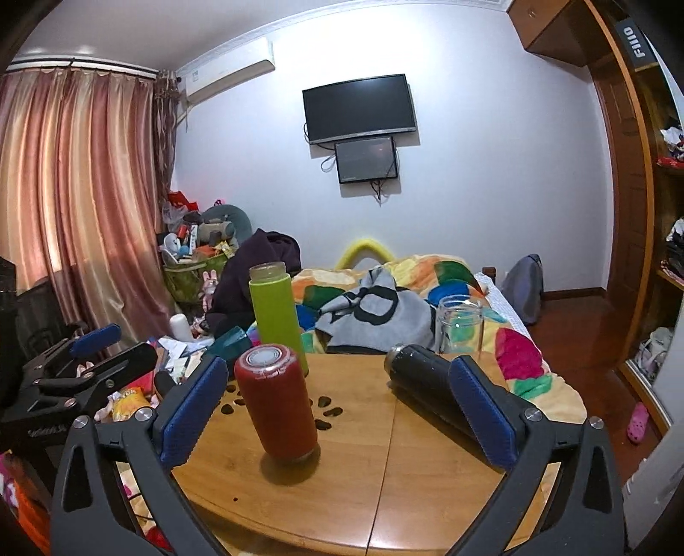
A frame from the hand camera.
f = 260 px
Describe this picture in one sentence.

A robot gripper reaches over a wooden table holding several bottles and a clear glass container, in a cluttered bedroom with a colourful bed and two screens on the wall.

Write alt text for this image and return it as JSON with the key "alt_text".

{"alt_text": "Robot gripper above a wooden table with red, green and black containers and a clear glass one, in a bedroom with long curtains."}

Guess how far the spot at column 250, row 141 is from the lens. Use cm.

roughly 180.2 centimetres

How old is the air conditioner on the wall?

Can't tell from the photo.

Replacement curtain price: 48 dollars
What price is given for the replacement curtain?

The replacement curtain is priced at 48 dollars.

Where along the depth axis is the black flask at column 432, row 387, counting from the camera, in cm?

roughly 26.9 centimetres

